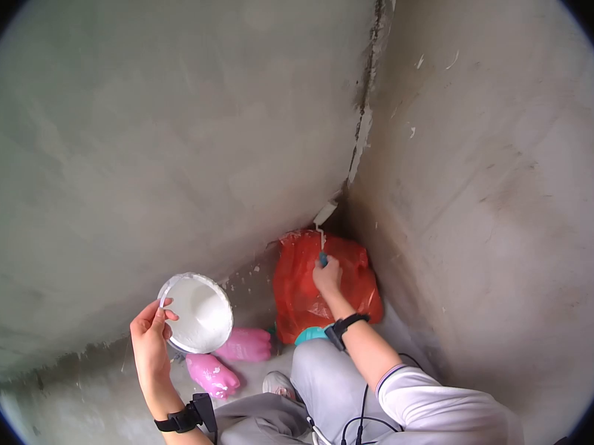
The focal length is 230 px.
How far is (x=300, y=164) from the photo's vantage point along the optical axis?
0.538m

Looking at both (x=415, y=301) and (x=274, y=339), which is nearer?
(x=415, y=301)

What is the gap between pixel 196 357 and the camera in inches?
26.94

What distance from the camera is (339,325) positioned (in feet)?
1.532

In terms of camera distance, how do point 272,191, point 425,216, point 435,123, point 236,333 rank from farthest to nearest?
point 236,333 → point 272,191 → point 425,216 → point 435,123

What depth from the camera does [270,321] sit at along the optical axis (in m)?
0.829

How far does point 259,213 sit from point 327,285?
0.270 m

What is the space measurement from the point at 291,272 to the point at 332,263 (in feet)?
0.779

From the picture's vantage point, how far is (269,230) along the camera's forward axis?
0.737 m

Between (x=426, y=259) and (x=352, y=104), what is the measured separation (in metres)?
0.409

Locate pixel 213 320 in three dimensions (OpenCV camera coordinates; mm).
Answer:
(-225, 264, 542)

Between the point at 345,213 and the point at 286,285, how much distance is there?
1.102 feet

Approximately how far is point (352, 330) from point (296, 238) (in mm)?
420

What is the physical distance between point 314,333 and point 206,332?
34.7 cm

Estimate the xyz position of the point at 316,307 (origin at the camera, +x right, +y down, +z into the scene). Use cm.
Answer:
(6.9, 30.0, 76.0)

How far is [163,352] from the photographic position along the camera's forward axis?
0.254m

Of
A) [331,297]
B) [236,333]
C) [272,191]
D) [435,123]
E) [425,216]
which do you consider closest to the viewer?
[435,123]

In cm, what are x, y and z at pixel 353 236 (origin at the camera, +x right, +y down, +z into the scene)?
(21.5, 5.5, 84.1)

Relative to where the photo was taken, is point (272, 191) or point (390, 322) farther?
point (390, 322)

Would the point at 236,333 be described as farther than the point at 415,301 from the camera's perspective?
Yes

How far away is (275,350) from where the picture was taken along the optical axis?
0.745m

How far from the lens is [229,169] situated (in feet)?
1.418

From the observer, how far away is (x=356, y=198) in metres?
0.713
